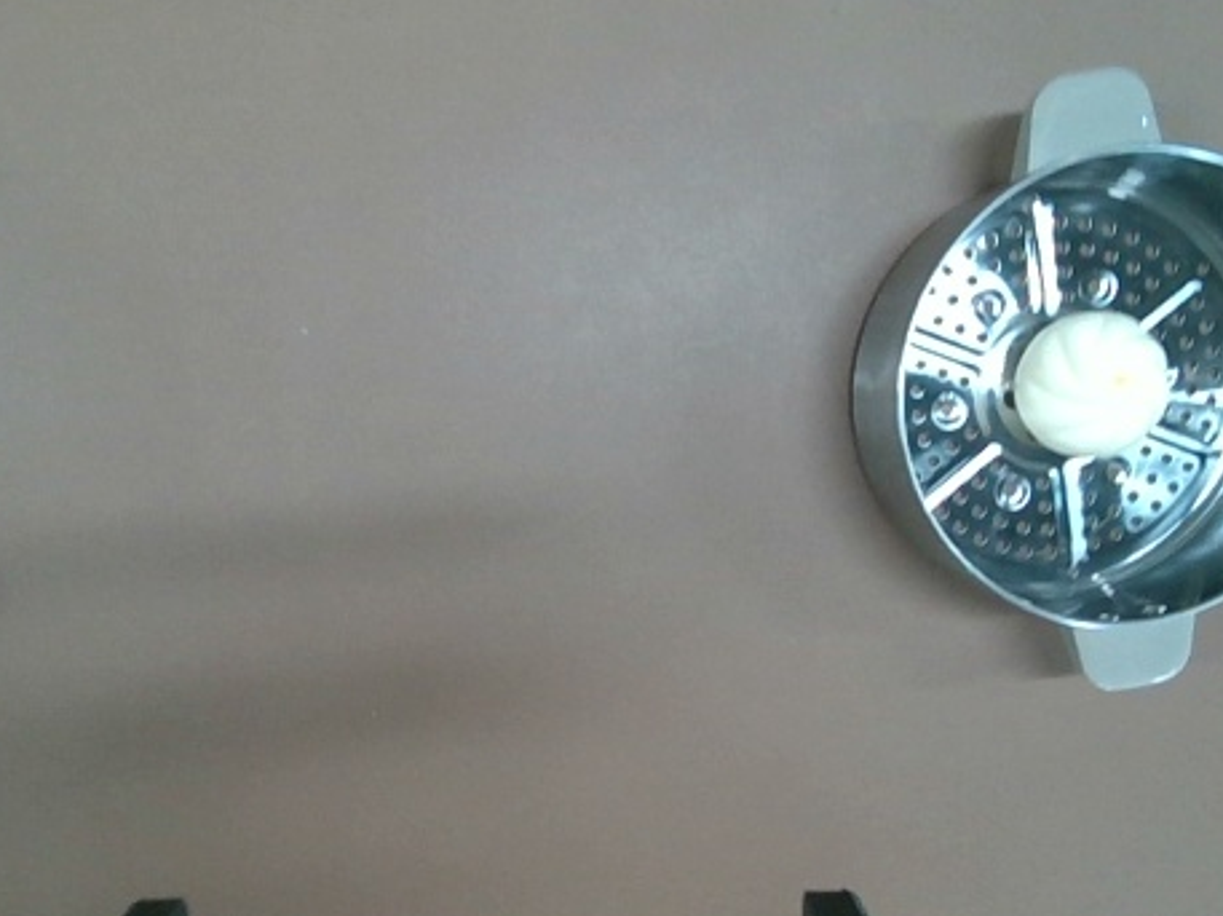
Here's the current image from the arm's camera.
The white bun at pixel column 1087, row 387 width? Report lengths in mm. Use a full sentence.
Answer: To grasp the white bun at pixel column 1087, row 387, the gripper must open about 76 mm.
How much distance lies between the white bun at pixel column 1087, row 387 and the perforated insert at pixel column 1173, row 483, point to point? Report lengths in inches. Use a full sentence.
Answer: Between the white bun at pixel column 1087, row 387 and the perforated insert at pixel column 1173, row 483, the distance is 4.1 in.
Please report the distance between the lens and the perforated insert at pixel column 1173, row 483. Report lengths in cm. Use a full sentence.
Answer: The perforated insert at pixel column 1173, row 483 appears at a camera distance of 58.4 cm.
